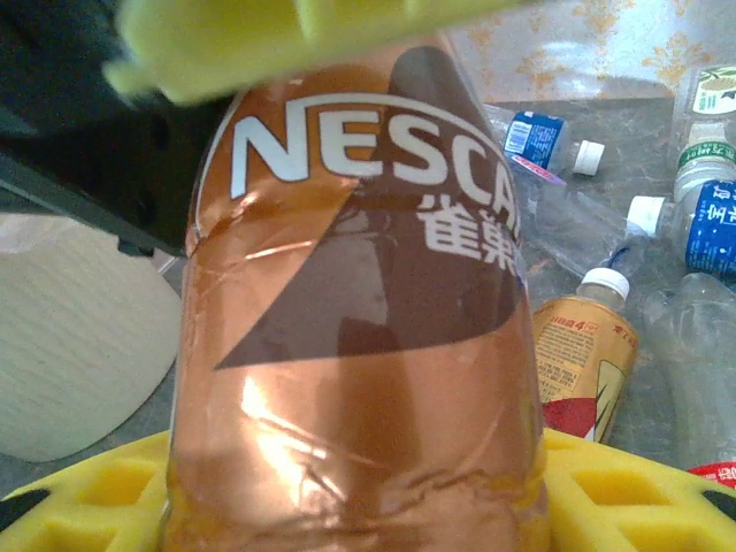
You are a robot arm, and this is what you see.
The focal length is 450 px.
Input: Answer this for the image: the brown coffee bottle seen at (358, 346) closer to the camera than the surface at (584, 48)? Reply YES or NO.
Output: YES.
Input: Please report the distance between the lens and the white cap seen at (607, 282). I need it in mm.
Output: 303 mm.
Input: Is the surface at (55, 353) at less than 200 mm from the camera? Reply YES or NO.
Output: NO.
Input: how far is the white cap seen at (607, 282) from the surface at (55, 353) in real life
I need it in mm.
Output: 421 mm.
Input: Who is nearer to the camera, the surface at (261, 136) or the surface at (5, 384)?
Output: The surface at (261, 136).
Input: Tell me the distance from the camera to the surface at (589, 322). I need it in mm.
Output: 266 mm.
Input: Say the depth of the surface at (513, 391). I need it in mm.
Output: 61 mm.
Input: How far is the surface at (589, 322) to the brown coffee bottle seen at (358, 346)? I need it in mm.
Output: 250 mm.
